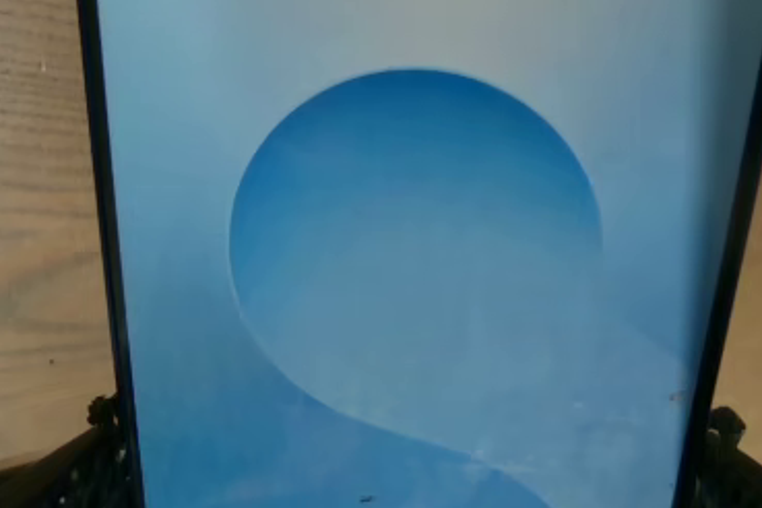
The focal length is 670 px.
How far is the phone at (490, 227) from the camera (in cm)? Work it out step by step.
True span ≈ 7.4 cm
Edges: (104, 227), (746, 227)
Span in the image = 746 - 104 = 642 px
Distance from the camera = focal length * true span / span in the image = 670 * 7.4 / 642 = 7.7 cm
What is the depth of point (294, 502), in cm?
8.9
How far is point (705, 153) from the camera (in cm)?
7.3
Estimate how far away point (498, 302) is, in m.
0.079
